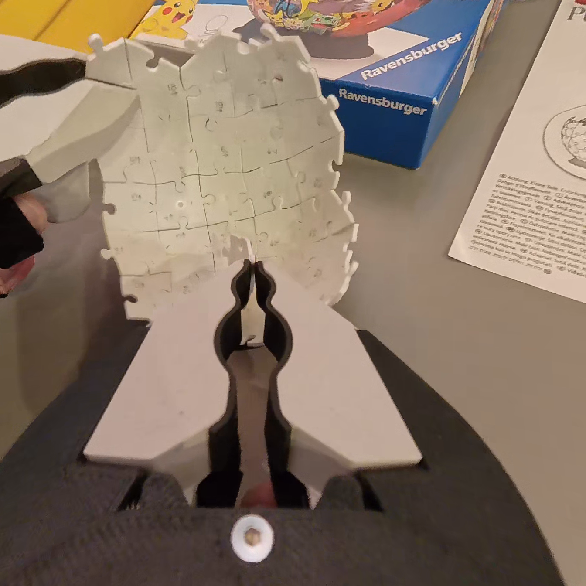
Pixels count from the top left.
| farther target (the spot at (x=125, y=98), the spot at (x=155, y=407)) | the spot at (x=125, y=98) |
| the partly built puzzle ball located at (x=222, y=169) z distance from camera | 16.7 cm |
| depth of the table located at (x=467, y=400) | 16.5 cm |
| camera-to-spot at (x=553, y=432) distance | 15.7 cm |
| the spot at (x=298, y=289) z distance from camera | 11.3 cm |
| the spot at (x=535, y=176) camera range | 19.8 cm |
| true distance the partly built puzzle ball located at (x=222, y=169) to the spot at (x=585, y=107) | 19.6 cm |
